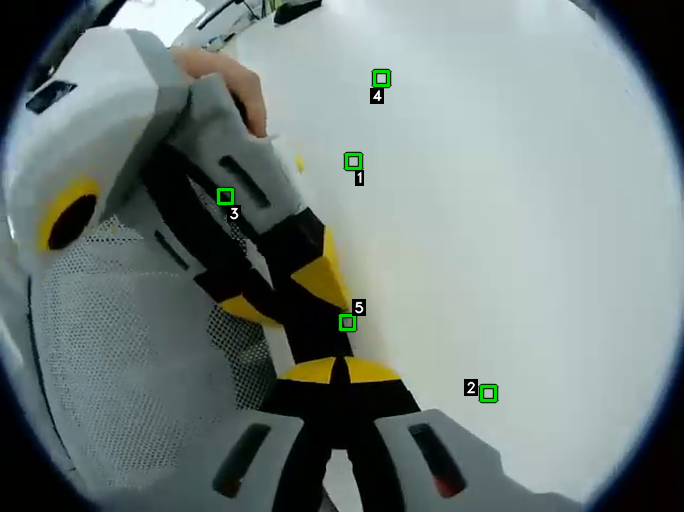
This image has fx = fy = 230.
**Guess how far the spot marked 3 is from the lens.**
7.5 cm, roughly.

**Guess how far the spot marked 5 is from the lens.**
Estimated at 14.4 cm.

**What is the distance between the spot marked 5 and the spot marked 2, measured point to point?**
Roughly 11.1 cm.

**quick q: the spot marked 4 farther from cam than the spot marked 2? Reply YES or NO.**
YES

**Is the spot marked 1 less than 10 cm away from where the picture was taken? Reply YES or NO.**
NO

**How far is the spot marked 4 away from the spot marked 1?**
Somewhere around 9.5 cm.

